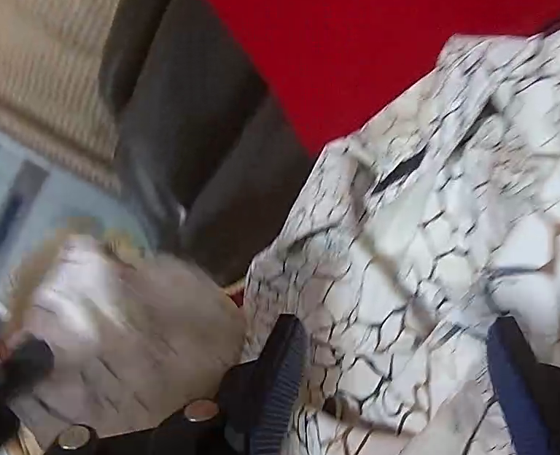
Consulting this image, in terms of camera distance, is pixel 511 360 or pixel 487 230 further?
pixel 487 230

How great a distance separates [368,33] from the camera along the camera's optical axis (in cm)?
38.3

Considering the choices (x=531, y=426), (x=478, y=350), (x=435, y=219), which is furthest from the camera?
(x=435, y=219)

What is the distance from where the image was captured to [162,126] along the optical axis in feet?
2.81

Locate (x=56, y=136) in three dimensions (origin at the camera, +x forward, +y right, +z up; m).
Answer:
(1.267, -0.726, 0.263)

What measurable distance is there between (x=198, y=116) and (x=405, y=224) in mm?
588

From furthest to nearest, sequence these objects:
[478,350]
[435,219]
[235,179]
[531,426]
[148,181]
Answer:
[148,181], [235,179], [435,219], [478,350], [531,426]

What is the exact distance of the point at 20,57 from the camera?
3.305 feet

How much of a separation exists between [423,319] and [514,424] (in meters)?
0.16

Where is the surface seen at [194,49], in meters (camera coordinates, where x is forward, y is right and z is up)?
(0.700, -0.156, 0.292)

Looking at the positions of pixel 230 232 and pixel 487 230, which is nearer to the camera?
pixel 487 230

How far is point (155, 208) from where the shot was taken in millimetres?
1060

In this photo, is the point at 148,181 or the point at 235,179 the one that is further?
the point at 148,181

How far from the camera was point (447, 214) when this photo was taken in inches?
9.69

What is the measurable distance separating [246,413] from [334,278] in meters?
0.25

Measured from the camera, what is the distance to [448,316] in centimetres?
21.8

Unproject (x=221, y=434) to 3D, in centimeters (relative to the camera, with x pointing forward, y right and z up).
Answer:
(8.2, -1.4, -4.1)

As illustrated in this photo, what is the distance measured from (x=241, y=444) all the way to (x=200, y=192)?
0.81 m

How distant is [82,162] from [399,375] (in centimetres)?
131.9

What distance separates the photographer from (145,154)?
0.94 m

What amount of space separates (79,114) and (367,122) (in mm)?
1017

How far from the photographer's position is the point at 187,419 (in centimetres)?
8.4

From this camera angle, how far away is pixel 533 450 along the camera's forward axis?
6.8 centimetres
